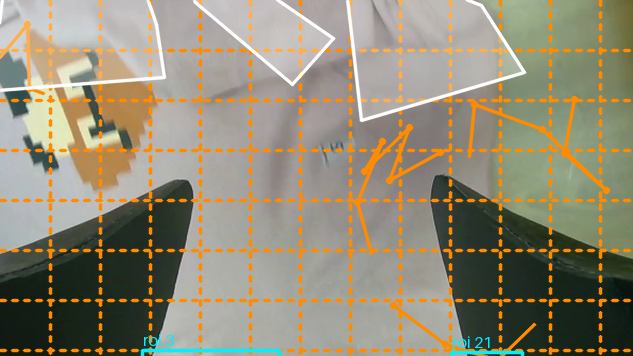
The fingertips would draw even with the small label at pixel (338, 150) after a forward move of 6.0 cm.
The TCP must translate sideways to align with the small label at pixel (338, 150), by 1.3 cm right.
